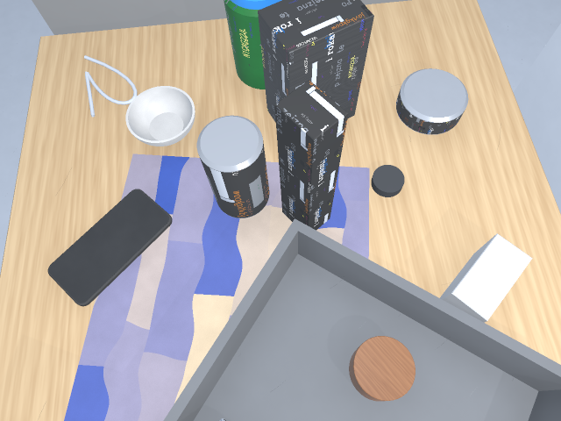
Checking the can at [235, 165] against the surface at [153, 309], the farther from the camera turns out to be the surface at [153, 309].
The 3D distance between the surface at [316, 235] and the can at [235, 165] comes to 0.106 m.
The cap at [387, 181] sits 0.533 m from the camera.
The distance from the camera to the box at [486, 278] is 0.427 m.
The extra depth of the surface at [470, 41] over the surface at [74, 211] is 0.090 m.
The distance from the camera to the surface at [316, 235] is 0.441 m.
